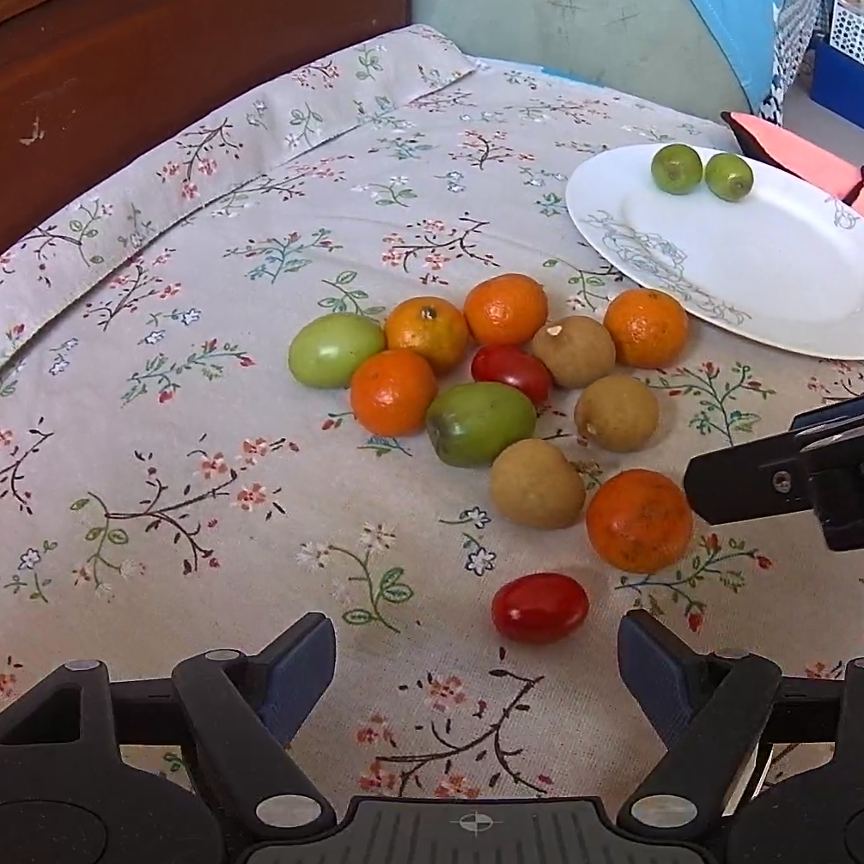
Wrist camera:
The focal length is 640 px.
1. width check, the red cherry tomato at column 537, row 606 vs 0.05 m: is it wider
no
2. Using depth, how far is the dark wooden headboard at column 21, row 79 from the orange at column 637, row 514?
~0.338 m
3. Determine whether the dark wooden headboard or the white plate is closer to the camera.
the dark wooden headboard
